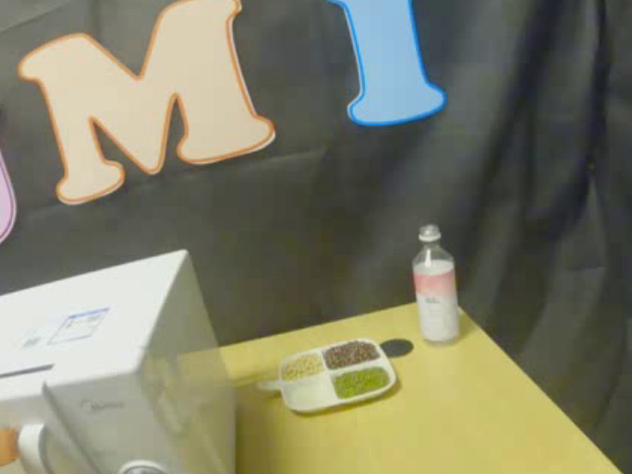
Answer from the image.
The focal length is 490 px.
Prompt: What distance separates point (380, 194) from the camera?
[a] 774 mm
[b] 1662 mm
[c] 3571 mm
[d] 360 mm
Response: a

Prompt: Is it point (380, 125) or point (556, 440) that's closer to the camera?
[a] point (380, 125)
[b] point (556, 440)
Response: b

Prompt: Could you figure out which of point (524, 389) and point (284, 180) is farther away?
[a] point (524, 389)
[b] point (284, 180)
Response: b

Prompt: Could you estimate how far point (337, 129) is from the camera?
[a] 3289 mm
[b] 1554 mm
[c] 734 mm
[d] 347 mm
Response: c

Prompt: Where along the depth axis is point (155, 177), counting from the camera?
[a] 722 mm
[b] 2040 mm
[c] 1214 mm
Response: a

